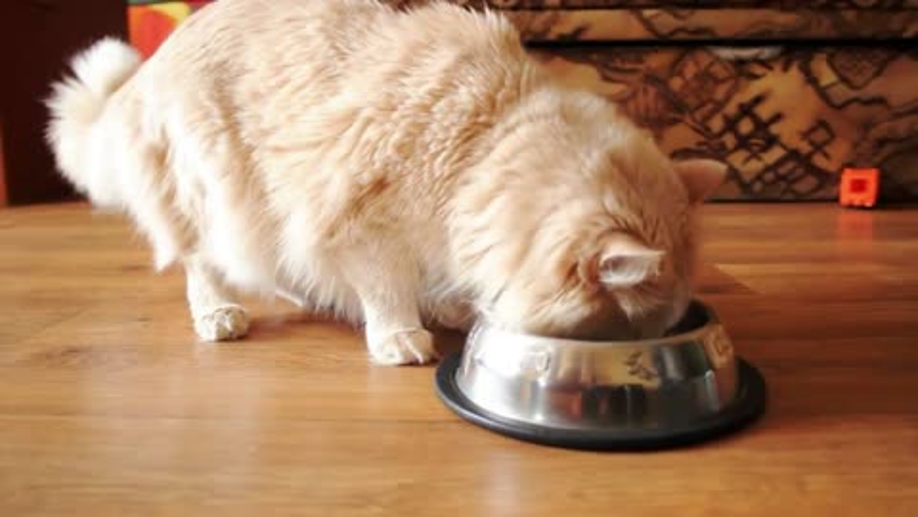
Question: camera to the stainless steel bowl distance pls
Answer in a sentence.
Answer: The camera is separated from the stainless steel bowl by 81.0 centimetres.

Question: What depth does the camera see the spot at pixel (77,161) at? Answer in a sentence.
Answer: From the viewpoint of this photo, the spot at pixel (77,161) is 117.0 centimetres away.

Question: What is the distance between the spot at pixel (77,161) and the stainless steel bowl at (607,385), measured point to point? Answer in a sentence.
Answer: The Euclidean distance from the spot at pixel (77,161) to the stainless steel bowl at (607,385) measures 59.6 centimetres.

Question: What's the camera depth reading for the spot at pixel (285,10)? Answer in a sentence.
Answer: The range from the camera to the spot at pixel (285,10) is 106.1 centimetres.

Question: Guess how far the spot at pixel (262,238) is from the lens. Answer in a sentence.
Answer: The distance between the lens and the spot at pixel (262,238) is 103.9 centimetres.

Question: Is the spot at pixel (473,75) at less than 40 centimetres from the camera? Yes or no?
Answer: No

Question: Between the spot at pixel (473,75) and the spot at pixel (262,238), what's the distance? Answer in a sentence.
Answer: The real-world distance between the spot at pixel (473,75) and the spot at pixel (262,238) is approximately 22.1 centimetres.

